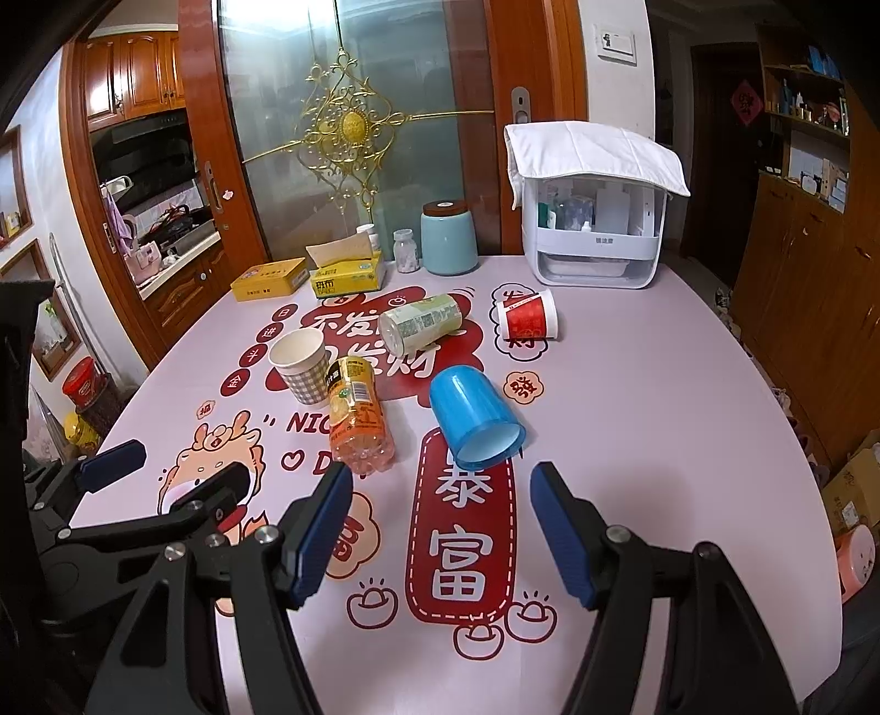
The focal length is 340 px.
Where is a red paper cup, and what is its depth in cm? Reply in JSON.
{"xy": [527, 316], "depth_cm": 43.2}
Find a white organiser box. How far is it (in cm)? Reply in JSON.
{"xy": [597, 259], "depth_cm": 52.5}
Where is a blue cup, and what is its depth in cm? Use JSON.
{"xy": [481, 430], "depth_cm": 29.0}
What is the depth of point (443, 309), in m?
0.46
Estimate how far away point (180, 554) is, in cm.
6.1
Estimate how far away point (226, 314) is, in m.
0.66
